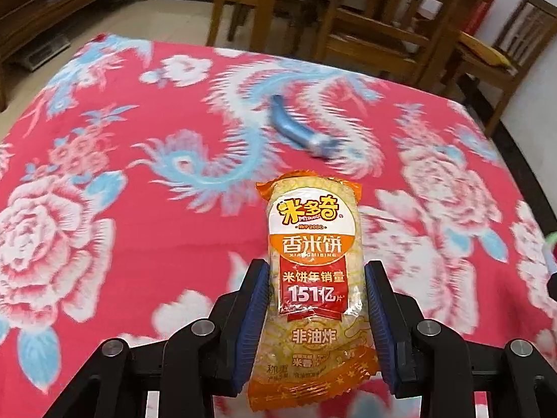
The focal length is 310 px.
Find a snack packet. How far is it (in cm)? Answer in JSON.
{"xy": [316, 345], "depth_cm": 9.9}
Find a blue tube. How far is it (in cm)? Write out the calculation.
Position in the image: (319, 144)
Endpoints: (270, 106), (334, 155)
Span in pixels = sqrt((334 - 270)^2 + (155 - 106)^2) = 81 px
Physical span: about 7.1 cm
Distance from the camera = focal length * physical span / span in pixels = 310 * 7.1 / 81 = 27.2 cm
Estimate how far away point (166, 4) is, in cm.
188.6
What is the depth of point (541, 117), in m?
1.283
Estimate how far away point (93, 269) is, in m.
0.146
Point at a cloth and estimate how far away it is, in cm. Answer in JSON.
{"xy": [114, 212], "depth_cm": 17.6}
